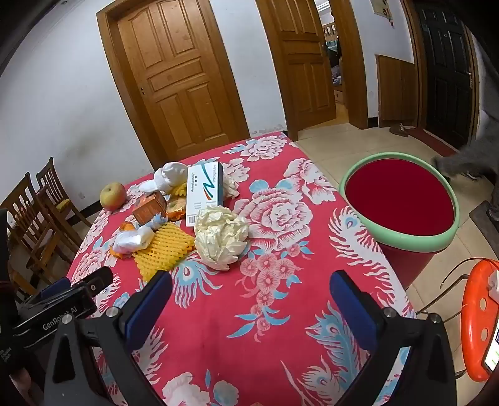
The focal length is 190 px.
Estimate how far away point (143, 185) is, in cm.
27.1
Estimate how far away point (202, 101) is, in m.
1.52
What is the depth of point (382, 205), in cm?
39.2
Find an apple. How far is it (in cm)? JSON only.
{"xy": [113, 197], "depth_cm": 36.2}
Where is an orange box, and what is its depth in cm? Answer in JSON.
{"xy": [149, 209], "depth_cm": 27.2}
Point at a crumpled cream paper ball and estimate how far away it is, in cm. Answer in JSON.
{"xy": [221, 239], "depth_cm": 19.9}
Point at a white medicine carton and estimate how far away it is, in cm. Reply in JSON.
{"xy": [204, 193], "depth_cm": 25.1}
